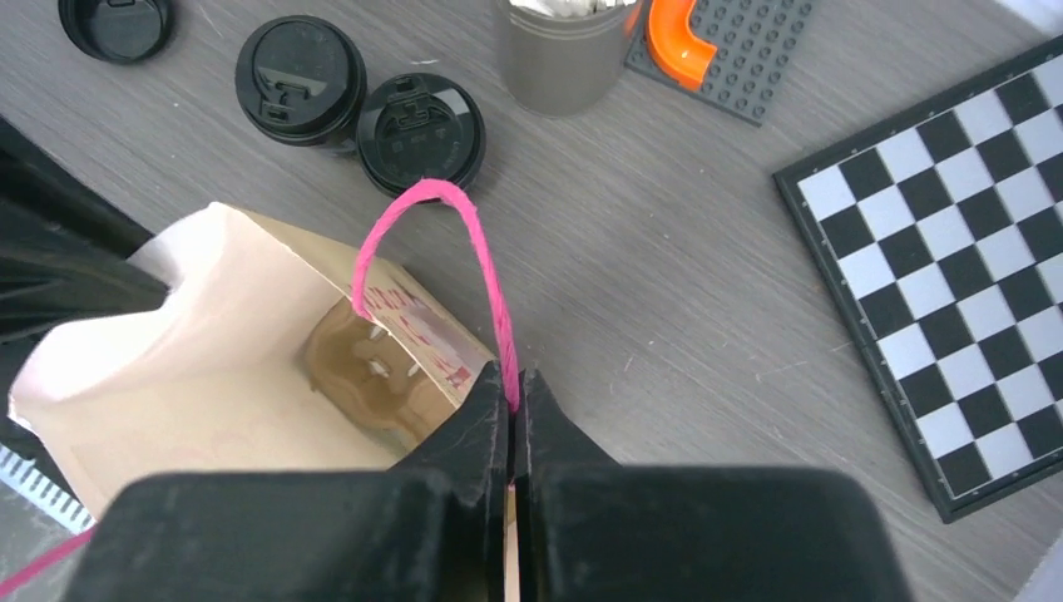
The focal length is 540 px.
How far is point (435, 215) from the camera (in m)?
0.467
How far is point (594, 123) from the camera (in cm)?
46.7
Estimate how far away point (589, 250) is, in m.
0.465
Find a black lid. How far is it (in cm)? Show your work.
Location: (115, 28)
Edges: (65, 31), (169, 31)
Apparent span = 169 - 65 = 104 px
True span ~ 8.6 cm
Distance = focal length * true span / apparent span = 540 * 8.6 / 104 = 44.7 cm
